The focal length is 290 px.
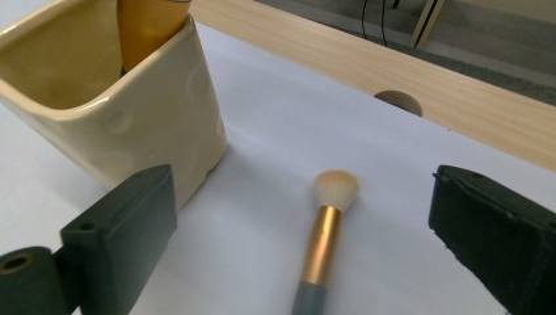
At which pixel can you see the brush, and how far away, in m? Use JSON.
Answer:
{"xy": [324, 236], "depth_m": 0.169}

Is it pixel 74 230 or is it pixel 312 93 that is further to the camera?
pixel 312 93

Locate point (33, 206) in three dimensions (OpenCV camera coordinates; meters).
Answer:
(-0.175, 0.036, 0.203)

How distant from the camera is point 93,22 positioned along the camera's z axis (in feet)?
0.538

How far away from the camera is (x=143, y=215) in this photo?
0.072m

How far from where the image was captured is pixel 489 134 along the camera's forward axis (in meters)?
0.258

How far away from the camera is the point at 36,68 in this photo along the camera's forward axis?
0.150 m

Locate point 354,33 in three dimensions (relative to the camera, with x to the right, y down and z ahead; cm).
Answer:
(37.9, -60.5, 139.3)

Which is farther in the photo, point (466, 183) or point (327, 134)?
point (327, 134)

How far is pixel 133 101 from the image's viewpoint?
11.9 centimetres

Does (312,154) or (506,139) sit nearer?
(312,154)

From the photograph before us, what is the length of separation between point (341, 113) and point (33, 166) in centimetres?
25.1

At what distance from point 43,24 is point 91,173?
0.262 feet

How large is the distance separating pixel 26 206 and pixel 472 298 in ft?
0.983

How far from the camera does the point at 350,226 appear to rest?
191 millimetres

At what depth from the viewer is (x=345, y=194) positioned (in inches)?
7.07

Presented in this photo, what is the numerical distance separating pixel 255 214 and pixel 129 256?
134 millimetres

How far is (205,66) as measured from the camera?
153 mm
